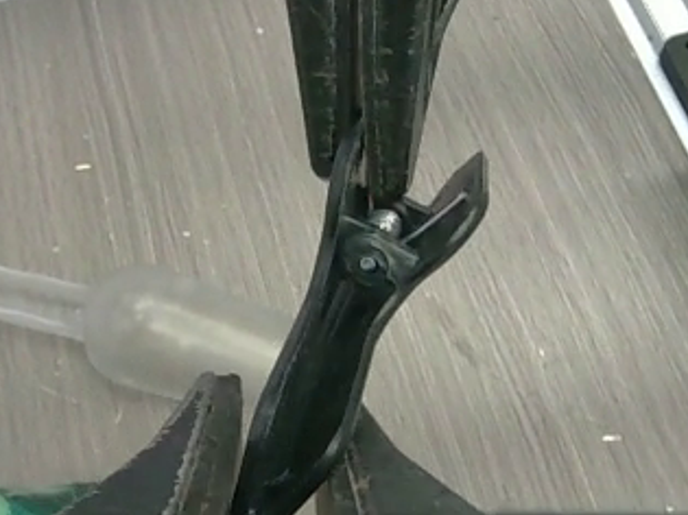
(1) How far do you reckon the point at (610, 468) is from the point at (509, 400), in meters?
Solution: about 0.054 meters
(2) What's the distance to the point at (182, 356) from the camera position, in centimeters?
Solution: about 40.4 centimeters
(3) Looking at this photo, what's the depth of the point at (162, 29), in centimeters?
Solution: about 51.2 centimeters
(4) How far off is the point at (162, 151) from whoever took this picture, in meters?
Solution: about 0.475 meters
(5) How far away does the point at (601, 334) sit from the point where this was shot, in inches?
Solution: about 16.7 inches
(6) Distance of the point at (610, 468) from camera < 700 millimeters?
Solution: yes
